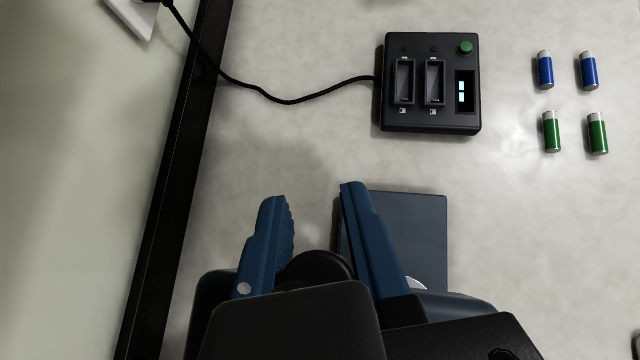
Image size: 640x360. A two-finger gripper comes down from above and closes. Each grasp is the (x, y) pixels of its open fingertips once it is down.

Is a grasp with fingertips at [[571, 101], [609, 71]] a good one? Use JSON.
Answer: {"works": true}

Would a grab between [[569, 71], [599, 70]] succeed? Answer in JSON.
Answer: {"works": true}

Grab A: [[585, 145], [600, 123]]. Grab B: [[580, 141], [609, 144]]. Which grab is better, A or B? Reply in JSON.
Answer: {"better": "B", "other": "too_narrow"}

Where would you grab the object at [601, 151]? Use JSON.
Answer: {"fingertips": [[577, 133], [608, 135]]}

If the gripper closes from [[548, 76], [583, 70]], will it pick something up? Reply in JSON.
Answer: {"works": false, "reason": "finger_hits_object"}

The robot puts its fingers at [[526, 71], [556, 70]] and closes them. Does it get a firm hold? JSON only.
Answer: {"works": true}

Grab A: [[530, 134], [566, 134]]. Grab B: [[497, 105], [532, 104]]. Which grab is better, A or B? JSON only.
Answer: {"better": "A", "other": "misses"}

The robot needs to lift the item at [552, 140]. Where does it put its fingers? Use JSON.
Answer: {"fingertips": [[531, 133], [564, 133]]}

